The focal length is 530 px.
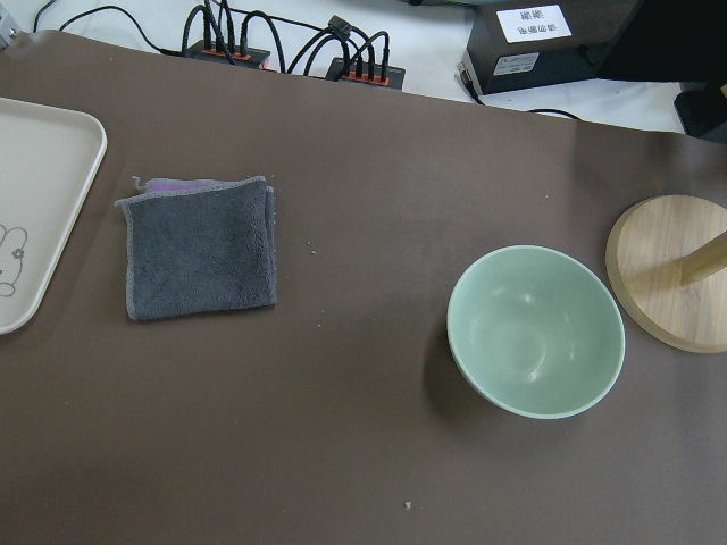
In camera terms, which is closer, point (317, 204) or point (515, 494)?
point (515, 494)

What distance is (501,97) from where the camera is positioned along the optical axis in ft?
2.191

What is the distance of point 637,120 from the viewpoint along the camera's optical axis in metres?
0.663

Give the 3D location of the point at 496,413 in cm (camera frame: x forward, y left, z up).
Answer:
(42.6, -10.7, -11.6)

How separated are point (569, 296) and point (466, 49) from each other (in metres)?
0.411

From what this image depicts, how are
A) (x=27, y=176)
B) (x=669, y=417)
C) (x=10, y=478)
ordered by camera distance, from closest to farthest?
1. (x=10, y=478)
2. (x=669, y=417)
3. (x=27, y=176)

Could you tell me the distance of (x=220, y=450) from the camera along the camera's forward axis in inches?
16.04

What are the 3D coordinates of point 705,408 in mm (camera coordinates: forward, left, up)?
(435, -283, -114)

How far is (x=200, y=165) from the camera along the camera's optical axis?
1.634ft

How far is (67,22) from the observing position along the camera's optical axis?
2.262 ft

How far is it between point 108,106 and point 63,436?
31.3 cm

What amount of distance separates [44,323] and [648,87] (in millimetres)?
739

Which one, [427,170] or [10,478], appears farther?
[427,170]

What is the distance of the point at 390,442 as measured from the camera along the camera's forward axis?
1.361 ft

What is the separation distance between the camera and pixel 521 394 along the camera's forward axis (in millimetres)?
412

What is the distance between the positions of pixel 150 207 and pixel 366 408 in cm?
25.8

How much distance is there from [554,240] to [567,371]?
12.9 centimetres

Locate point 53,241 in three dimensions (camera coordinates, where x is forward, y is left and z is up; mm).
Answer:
(462, 274, 26)

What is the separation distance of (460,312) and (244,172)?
0.795ft

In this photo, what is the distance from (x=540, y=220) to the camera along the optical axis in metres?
0.492

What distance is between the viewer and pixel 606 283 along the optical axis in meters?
0.472

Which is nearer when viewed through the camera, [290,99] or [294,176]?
[294,176]

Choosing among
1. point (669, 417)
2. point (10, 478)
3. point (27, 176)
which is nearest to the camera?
point (10, 478)
